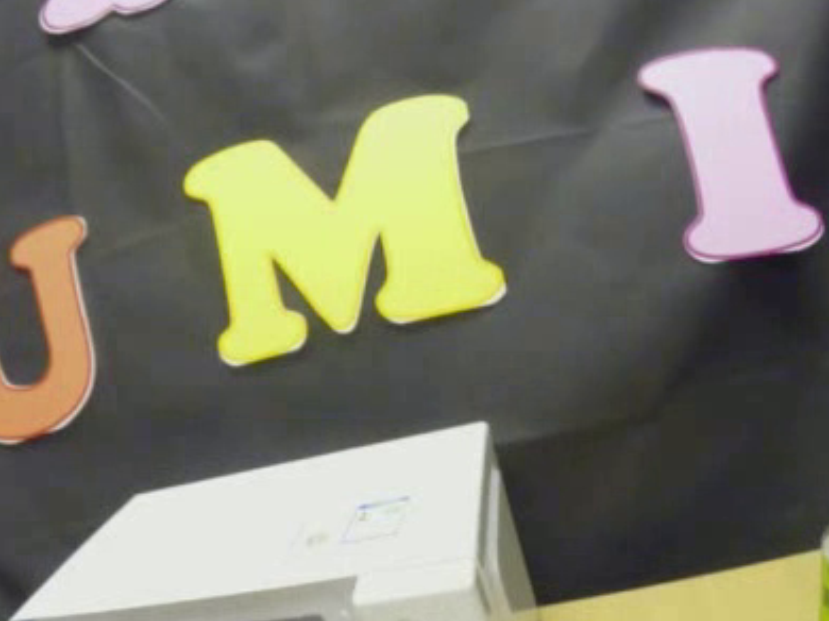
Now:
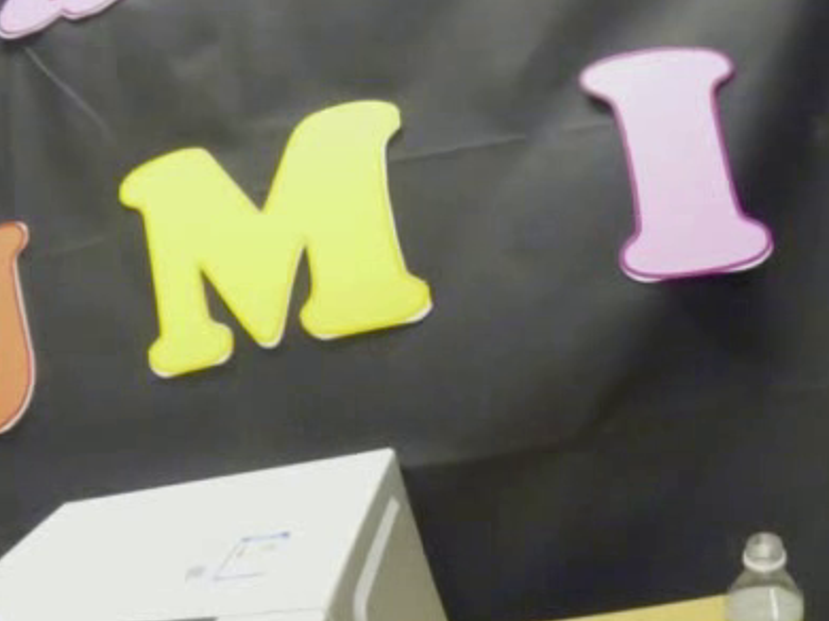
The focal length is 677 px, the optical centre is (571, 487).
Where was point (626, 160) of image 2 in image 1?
[685, 151]
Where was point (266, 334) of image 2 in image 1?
[341, 321]
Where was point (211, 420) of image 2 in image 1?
[281, 408]
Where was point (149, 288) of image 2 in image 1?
[218, 278]
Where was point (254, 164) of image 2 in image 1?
[323, 156]
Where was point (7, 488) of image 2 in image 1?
[63, 486]
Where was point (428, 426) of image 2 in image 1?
[501, 406]
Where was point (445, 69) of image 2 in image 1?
[507, 66]
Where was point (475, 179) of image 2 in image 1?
[542, 170]
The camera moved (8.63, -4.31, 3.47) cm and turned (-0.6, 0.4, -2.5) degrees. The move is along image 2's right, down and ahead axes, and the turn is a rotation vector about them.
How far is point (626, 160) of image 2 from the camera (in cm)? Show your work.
Match in image 1: (685, 151)
Lens distortion: too large to triangulate
Depth by eye: about 65.1 cm
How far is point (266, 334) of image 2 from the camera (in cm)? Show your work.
Match in image 1: (341, 321)
Lens distortion: too large to triangulate
Depth by eye: about 72.6 cm
